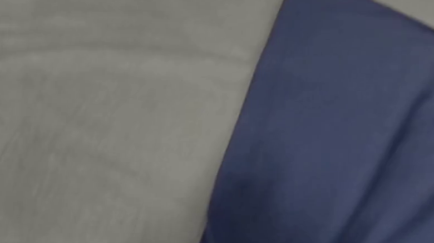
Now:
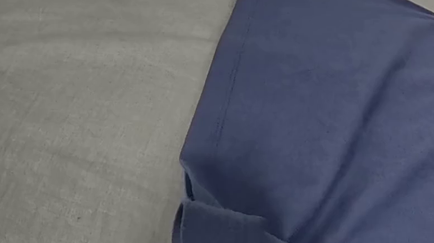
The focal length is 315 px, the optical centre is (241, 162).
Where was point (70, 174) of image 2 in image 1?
[114, 181]
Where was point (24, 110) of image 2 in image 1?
[69, 115]
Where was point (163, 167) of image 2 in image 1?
[203, 181]
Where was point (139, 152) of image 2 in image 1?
[180, 166]
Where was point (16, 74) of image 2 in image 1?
[61, 79]
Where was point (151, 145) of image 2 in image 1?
[192, 160]
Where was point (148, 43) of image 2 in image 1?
[190, 60]
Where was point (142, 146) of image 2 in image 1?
[183, 160]
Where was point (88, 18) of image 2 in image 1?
[131, 29]
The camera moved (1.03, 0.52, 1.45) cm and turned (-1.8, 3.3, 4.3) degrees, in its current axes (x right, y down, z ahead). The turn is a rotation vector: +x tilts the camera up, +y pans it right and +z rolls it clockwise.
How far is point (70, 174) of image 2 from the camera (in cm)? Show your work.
Match in image 1: (114, 181)
Lens distortion: too large to triangulate
Depth ~ 16.3 cm
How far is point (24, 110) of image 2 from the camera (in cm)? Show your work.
Match in image 1: (69, 115)
Lens distortion: too large to triangulate
Depth ~ 18.0 cm
